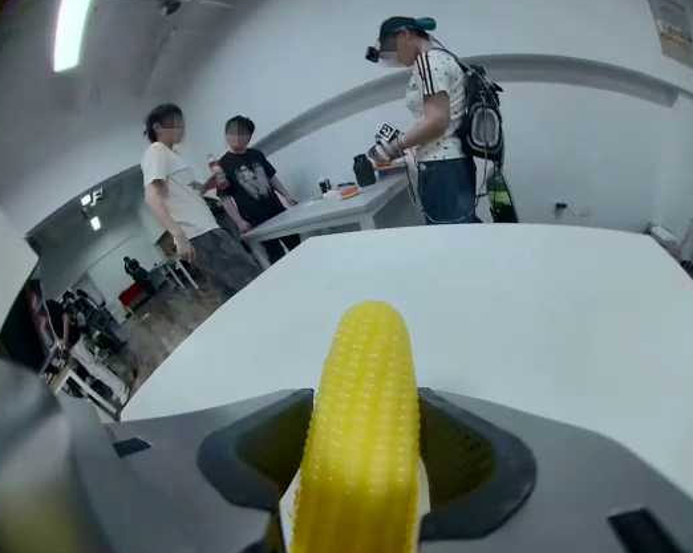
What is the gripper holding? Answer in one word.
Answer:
Corn
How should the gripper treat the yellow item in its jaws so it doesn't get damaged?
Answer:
Grip it gently but firmly
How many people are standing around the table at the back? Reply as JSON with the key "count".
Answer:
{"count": 3}
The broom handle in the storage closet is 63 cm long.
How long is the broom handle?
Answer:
The broom handle is 63 cm long.
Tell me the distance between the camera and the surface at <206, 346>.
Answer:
approximately 302 millimetres
